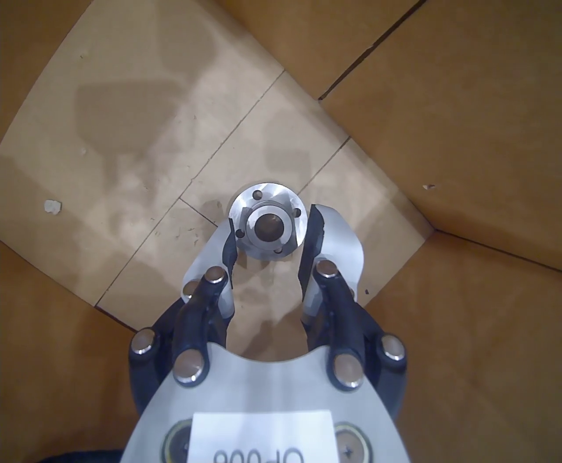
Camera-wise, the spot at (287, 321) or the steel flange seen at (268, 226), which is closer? the steel flange seen at (268, 226)
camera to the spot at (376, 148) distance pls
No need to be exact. roughly 14 centimetres
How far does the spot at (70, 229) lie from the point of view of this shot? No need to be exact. roughly 14 centimetres
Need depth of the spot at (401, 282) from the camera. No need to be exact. roughly 17 centimetres
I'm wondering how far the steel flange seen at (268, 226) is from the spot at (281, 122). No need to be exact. roughly 7 centimetres
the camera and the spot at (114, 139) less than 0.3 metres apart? yes
